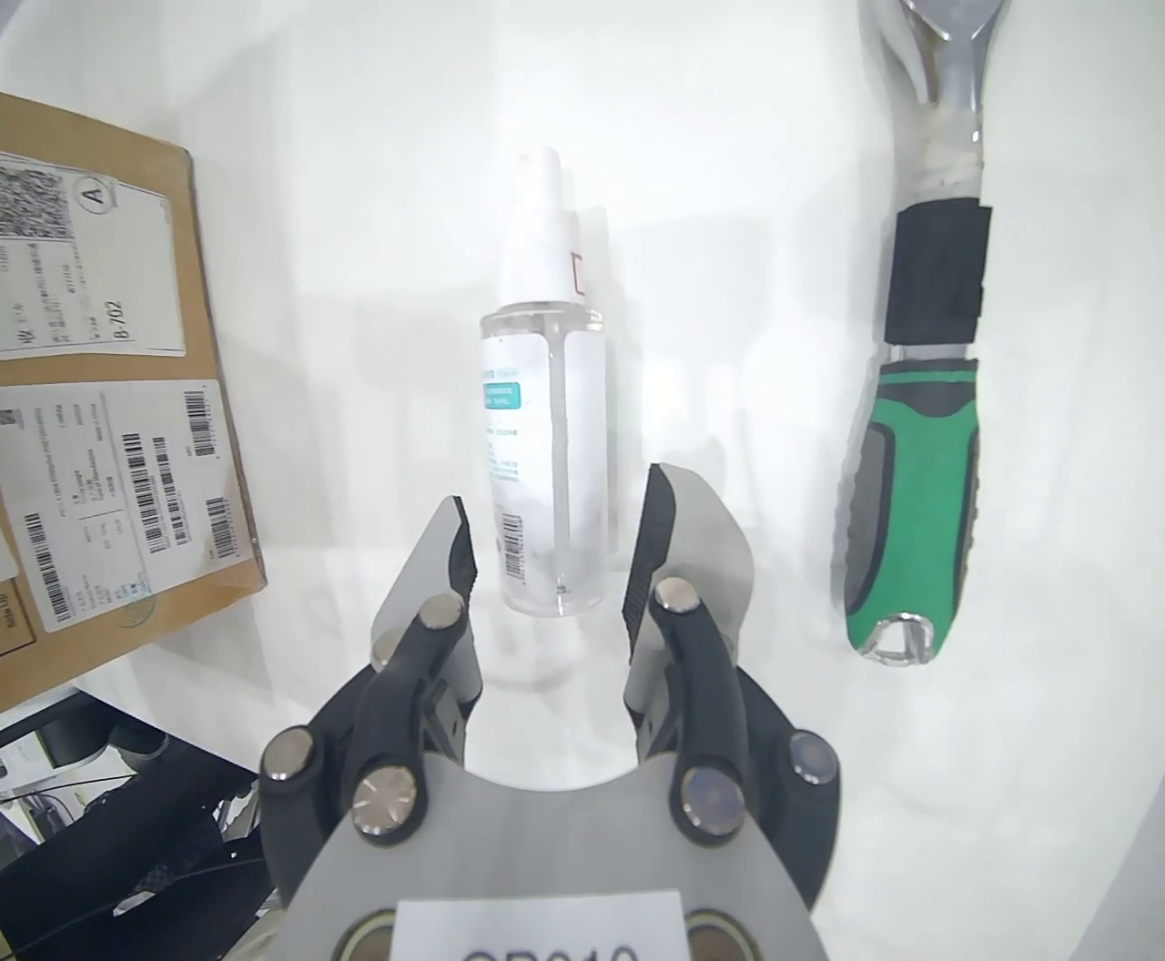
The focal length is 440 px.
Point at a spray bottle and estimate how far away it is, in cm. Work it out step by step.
Location: (546, 428)
Opposite edges: (482, 384), (606, 380)
Span in the image = √((606 - 482)² + (384 - 380)²) = 124 px
Physical span ≈ 3.9 cm
Depth = focal length × physical span / span in the image = 440 × 3.9 / 124 = 13.8 cm
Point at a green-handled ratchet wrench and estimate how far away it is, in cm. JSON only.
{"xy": [915, 510], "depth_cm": 11.2}
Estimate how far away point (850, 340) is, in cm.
12.8
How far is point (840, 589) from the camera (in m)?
0.15
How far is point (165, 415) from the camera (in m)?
0.20
